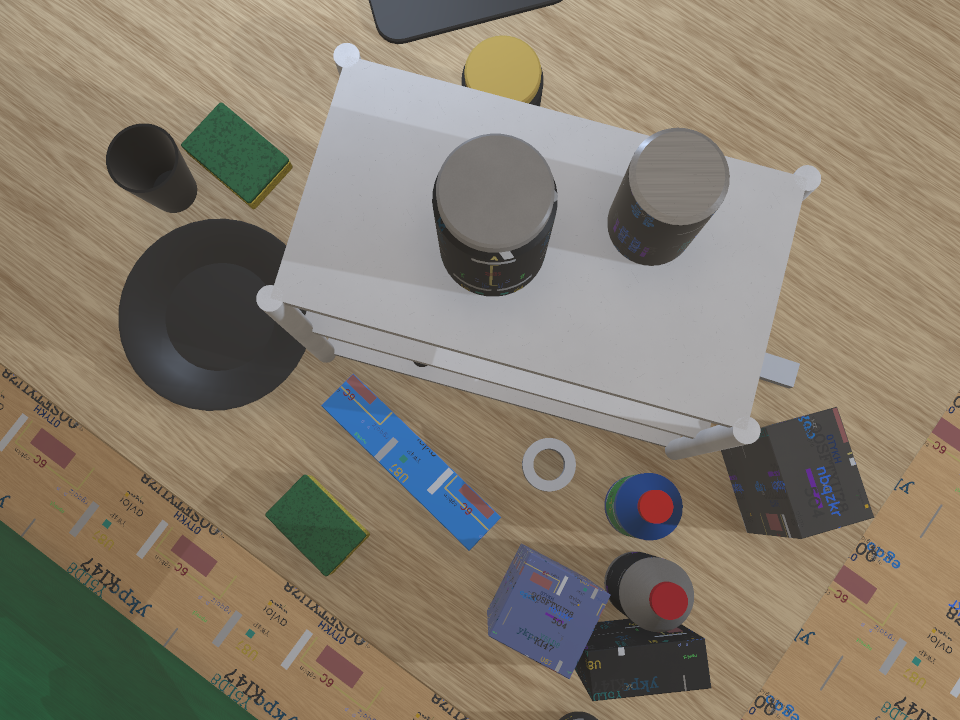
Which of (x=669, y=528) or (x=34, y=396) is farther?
(x=34, y=396)

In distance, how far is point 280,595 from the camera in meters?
1.598

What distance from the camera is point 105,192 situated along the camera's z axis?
3.509 feet

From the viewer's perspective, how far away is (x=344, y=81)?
0.791 metres

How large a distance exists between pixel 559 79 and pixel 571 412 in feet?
1.189

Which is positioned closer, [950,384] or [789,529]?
[789,529]

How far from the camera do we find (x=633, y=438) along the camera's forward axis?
103.2cm

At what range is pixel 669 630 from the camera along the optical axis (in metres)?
0.880

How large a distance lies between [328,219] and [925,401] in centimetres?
65.1

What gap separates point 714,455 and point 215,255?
21.96 inches

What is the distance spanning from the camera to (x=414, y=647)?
1003 millimetres

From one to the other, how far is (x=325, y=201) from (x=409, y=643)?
1.533 ft

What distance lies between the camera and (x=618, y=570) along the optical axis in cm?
94.4

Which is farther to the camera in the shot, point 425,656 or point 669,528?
point 425,656

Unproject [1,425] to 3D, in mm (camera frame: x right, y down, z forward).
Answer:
(-779, 107, 1637)

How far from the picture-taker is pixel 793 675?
5.182 feet

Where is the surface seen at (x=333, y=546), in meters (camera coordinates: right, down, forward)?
(-0.143, 0.182, 0.978)
